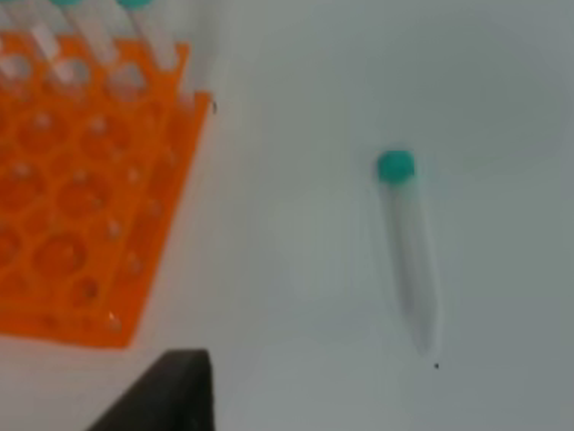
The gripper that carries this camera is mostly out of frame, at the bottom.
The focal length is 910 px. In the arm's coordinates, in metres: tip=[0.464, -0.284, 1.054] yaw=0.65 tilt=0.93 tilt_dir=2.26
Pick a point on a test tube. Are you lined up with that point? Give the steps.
Test tube: at (407, 244)
Spot straight below the gripper: below the picture
Gap right in the picture ≈ 0.001 m
Gap up in the picture ≈ 0.190 m
Picture right, in the arm's axes = (cos(yaw), sin(yaw)) = (cos(0.65), sin(0.65)) = (0.796, 0.605)
Picture up, in the arm's axes = (-sin(yaw), cos(yaw)) = (-0.605, 0.796)
Move = gap right × picture right + gap up × picture up = 0.001 × (0.796, 0.605) + 0.190 × (-0.605, 0.796) = (-0.114, 0.152) m
Target = tip + move = (0.464, -0.284) + (-0.114, 0.152) = (0.350, -0.132) m
Distance to move = √((-0.114)² + 0.152²) = 0.190 m
Lined up (within 0.02 m)? 0.190 ≥ 0.02, so no
